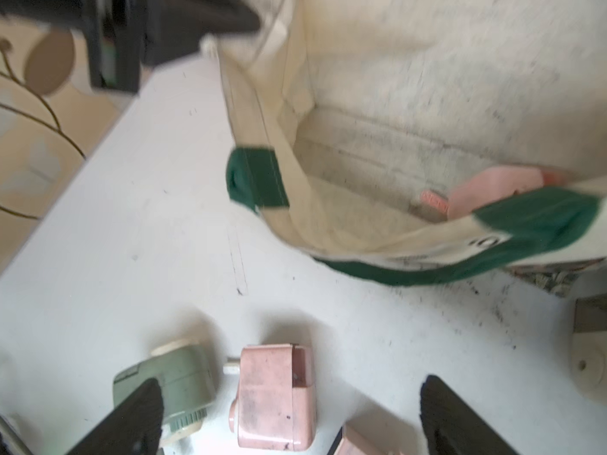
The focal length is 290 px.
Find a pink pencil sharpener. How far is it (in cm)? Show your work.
Location: (274, 405)
Edges: (234, 400), (314, 396)
Apparent size = √((314 − 234)² + (400 − 396)²) = 80 px
Physical size ≈ 7.1 cm
Distance from the camera = focal length × physical size ÷ apparent size = 290 × 7.1 ÷ 80 = 25.7 cm
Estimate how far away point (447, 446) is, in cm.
8.4
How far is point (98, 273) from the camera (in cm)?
39.7
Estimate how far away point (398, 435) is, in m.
0.27
